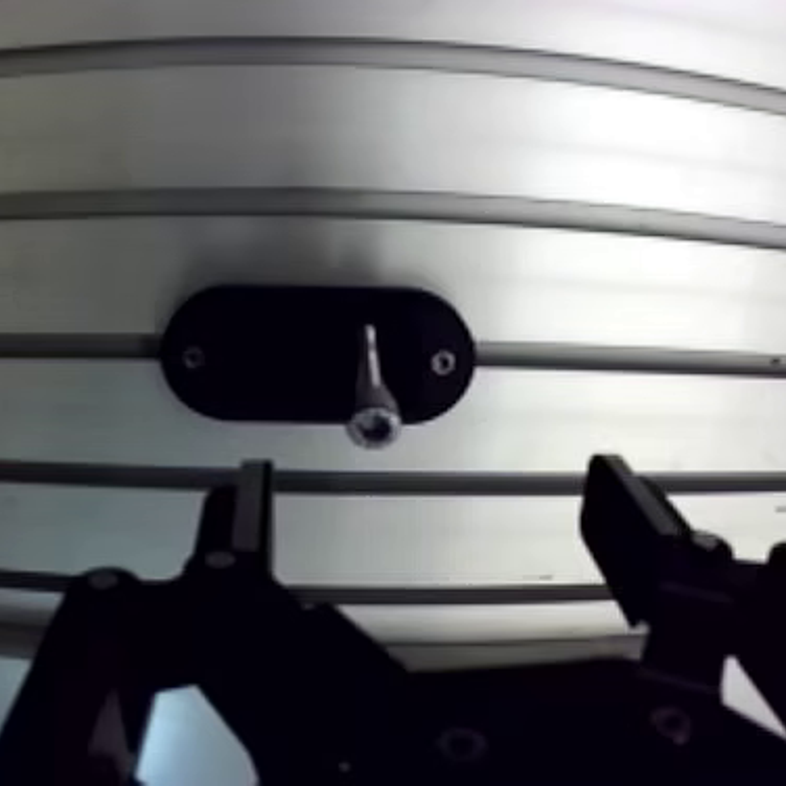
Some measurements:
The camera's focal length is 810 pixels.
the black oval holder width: 4.5 cm
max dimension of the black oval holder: 10.4 cm
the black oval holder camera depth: 25.7 cm
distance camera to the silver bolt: 22.7 cm
